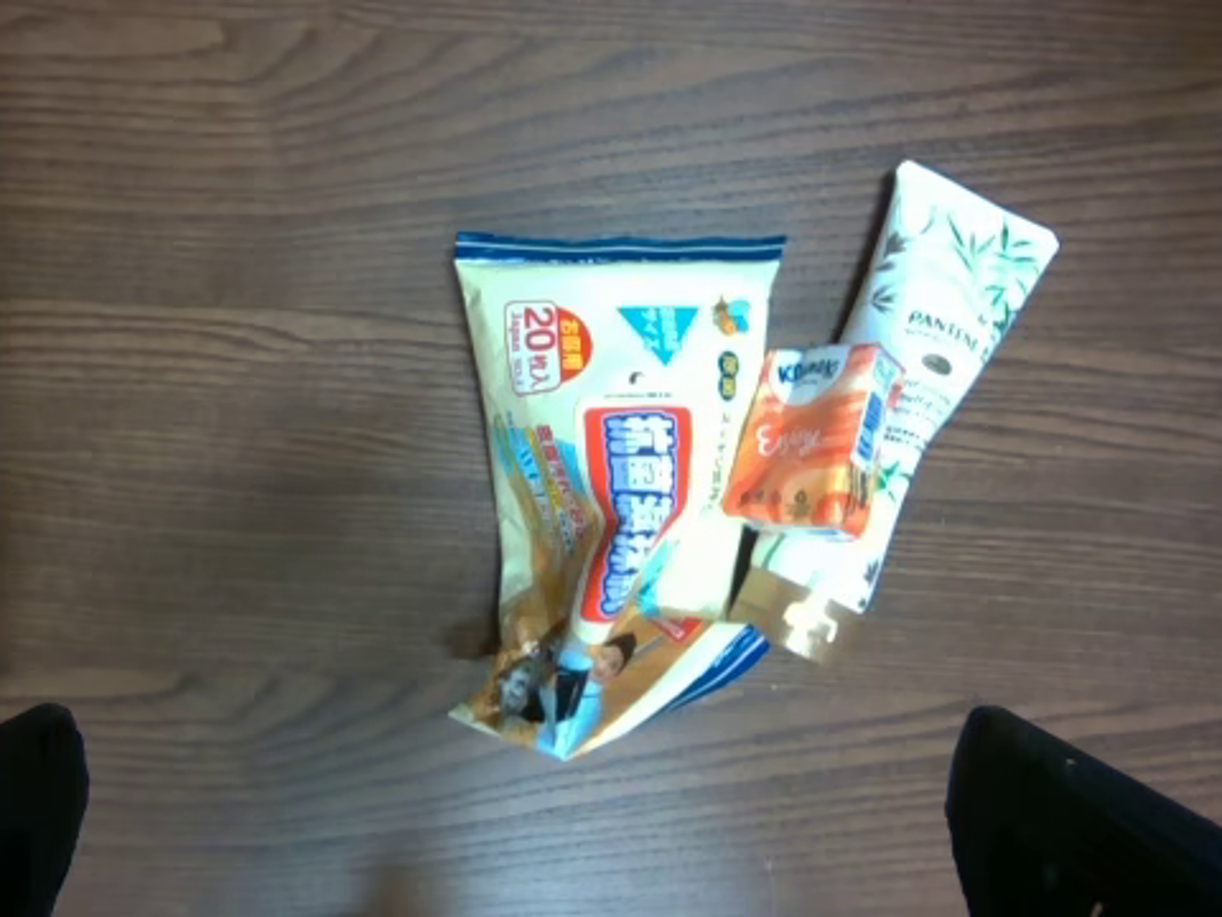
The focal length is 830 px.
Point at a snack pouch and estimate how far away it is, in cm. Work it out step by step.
Pixel: (614, 319)
Edge pixels: (614, 737), (619, 241)
Apparent span = √((619 − 614)² + (737 − 241)²) = 496 px
True span ≈ 19.8 cm
Depth = focal length × true span / apparent span = 830 × 19.8 / 496 = 33.1 cm
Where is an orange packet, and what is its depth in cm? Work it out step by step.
Pixel: (800, 485)
Edge pixels: (750, 418), (876, 452)
Apparent span = √((876 − 750)² + (452 − 418)²) = 131 px
True span ≈ 5.0 cm
Depth = focal length × true span / apparent span = 830 × 5.0 / 131 = 31.7 cm
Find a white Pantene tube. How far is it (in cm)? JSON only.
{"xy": [961, 258], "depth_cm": 34.2}
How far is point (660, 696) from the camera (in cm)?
32.2
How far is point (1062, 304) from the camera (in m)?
0.367
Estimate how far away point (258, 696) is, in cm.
36.7
